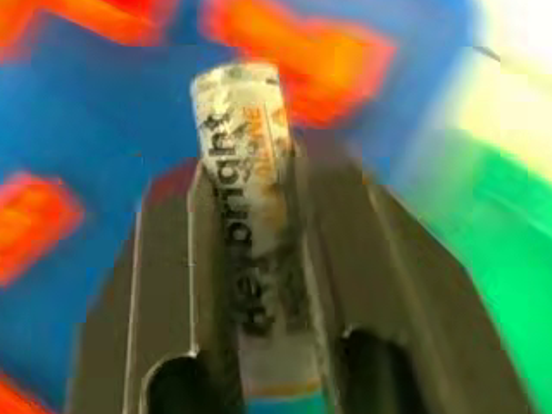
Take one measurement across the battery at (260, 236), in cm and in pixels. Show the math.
True size ≈ 4.7 cm
Edge pixels: (233, 63), (286, 397)
Apparent size = √((286 − 233)² + (397 − 63)²) = 338 px
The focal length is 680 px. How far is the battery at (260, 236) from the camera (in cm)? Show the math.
Distance = focal length × true size ÷ apparent size = 680 × 4.7 ÷ 338 = 9.5 cm
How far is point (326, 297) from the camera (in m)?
0.066
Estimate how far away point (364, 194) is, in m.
0.079
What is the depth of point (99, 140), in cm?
20.6
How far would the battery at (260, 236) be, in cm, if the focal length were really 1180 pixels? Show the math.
Distance = focal length × true size ÷ apparent size = 1180 × 4.7 ÷ 338 = 16.4 cm
